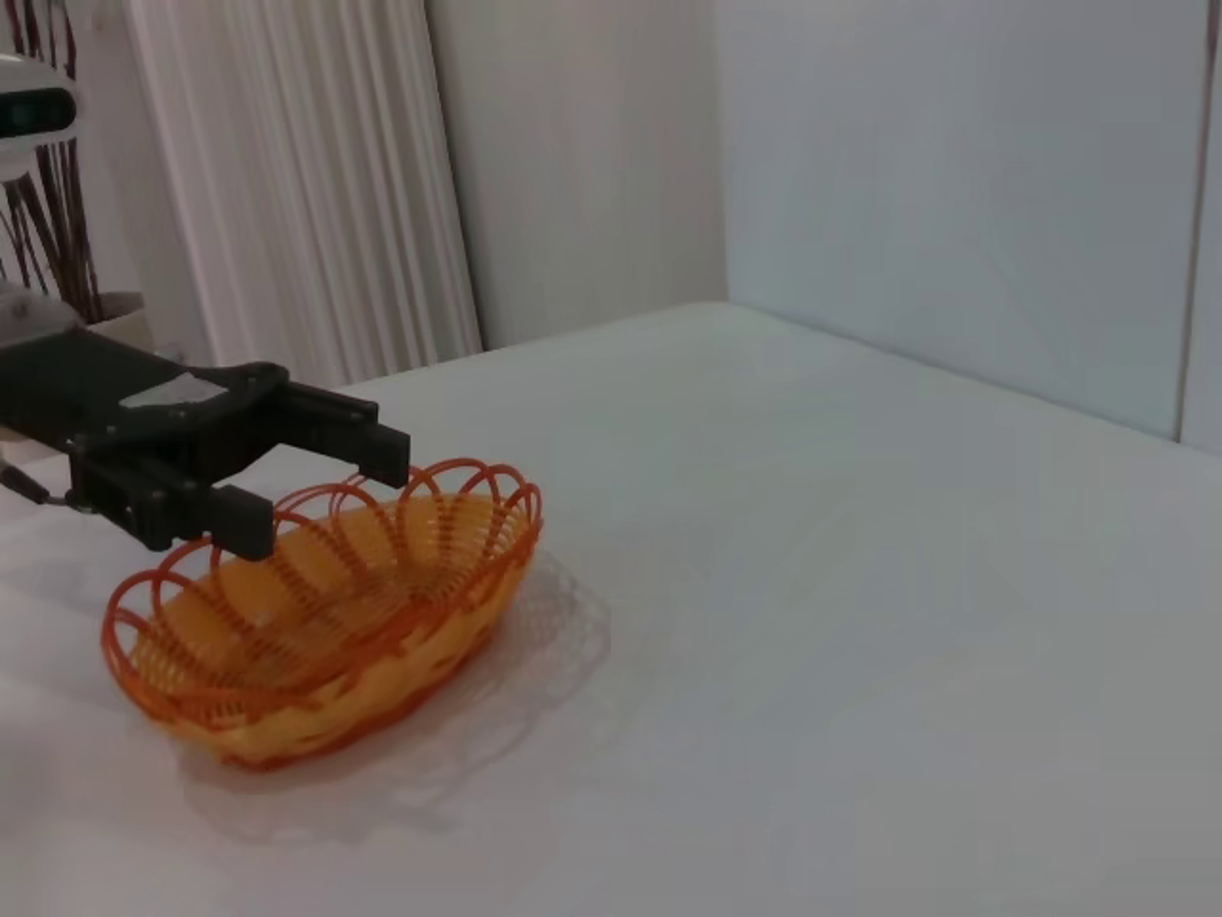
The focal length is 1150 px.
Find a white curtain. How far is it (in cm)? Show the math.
Position in the image: (306, 172)
Edge pixels: (177, 203), (448, 157)
Apparent size = √((448 - 177)² + (203 - 157)²) = 275 px
Physical size ≈ 46.5 cm
Depth = focal length · physical size / apparent size = 1150 · 46.5 / 275 = 194.5 cm
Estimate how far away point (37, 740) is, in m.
0.429
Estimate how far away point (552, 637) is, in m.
0.454
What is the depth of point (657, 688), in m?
0.413
